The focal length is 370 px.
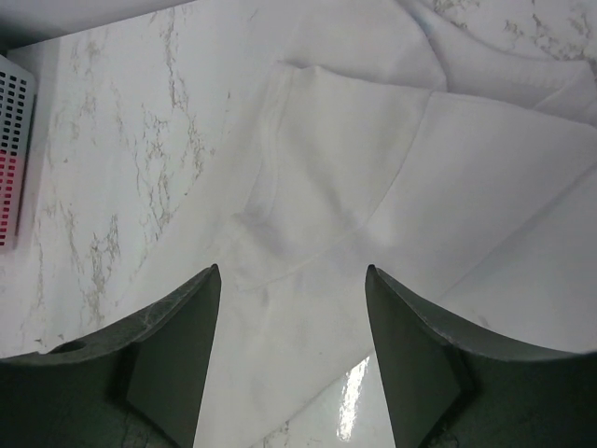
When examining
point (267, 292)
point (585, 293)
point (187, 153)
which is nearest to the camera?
point (585, 293)

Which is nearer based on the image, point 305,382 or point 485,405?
point 485,405

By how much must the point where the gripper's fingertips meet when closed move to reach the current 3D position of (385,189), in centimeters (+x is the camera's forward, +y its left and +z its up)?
(7.6, -5.7, 4.3)

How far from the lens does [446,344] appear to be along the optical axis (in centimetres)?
7.3

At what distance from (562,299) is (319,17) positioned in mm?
232

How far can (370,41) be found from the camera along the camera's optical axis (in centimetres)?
23.6

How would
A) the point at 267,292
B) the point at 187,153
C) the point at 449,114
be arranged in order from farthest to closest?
the point at 187,153, the point at 267,292, the point at 449,114

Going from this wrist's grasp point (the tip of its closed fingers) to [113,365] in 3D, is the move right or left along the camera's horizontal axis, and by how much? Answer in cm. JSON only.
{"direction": "left", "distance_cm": 3.0}

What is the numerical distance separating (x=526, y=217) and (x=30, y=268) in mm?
617

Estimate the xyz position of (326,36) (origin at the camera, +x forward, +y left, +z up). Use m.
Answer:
(0.256, -0.021, 0.132)

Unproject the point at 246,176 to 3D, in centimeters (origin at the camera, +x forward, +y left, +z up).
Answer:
(29.3, 4.0, 3.8)

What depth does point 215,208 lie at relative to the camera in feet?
1.02

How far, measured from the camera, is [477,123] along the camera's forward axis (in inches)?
7.76

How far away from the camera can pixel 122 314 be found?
1.260ft

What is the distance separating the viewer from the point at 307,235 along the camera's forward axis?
256mm

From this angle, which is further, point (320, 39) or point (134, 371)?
point (320, 39)

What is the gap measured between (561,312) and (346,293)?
11.4 cm

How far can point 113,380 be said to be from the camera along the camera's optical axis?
0.06 meters

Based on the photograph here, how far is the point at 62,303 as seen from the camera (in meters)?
0.47

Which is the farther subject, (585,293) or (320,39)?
(320,39)

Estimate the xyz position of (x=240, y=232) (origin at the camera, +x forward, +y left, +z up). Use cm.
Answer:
(29.3, 4.5, -0.6)

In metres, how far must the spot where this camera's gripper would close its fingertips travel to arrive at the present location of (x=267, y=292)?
0.13

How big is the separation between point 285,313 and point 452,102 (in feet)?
0.57

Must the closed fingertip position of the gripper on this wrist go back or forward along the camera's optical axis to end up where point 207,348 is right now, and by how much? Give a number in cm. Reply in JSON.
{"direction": "back", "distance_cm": 2.0}

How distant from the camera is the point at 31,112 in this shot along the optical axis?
54.1 centimetres

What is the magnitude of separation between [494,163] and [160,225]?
289 mm

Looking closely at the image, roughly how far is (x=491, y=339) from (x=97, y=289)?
43.7cm
